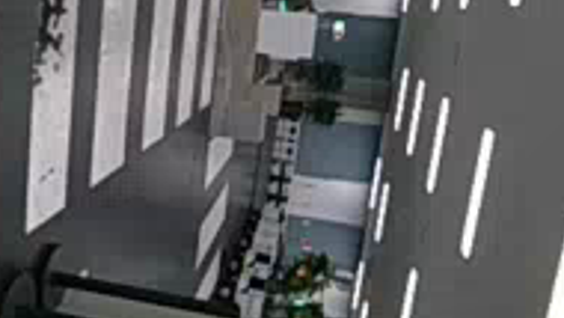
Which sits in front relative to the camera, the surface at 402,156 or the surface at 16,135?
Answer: The surface at 16,135.
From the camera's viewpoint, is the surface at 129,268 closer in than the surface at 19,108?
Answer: Nope.
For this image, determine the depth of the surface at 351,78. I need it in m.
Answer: 13.5 m.
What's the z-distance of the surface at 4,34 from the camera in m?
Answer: 2.1 m.
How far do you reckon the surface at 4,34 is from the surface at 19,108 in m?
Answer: 0.3 m.
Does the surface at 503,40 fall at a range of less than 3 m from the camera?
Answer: Nope.
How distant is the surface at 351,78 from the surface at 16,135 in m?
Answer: 11.5 m.
